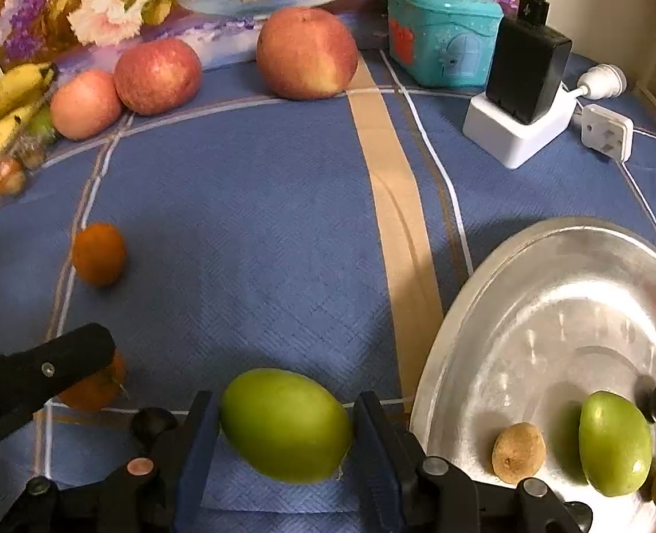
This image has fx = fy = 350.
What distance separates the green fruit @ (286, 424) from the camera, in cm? Around 10 cm
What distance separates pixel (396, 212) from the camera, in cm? Around 18 cm
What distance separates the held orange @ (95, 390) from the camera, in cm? Around 11 cm
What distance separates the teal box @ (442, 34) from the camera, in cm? Around 21 cm
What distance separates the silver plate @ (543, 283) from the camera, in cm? Around 16 cm
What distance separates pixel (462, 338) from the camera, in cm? Around 13 cm
